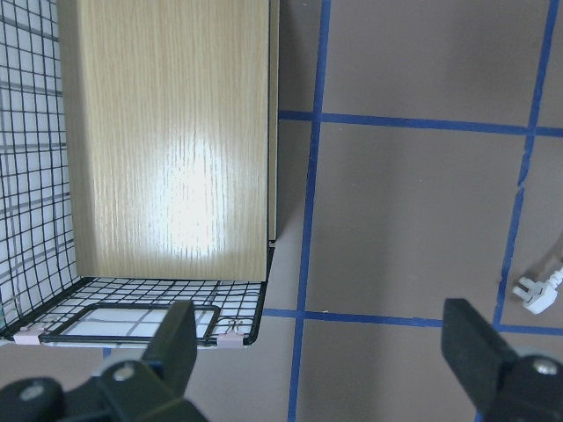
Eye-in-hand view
lens-to-point (x=541, y=362) distance:
101 millimetres
point (x=274, y=24) distance from lens:
417 millimetres
point (x=273, y=357) distance from viewpoint:
497 millimetres
straight-line distance point (x=273, y=357) to point (x=449, y=89):
374 millimetres
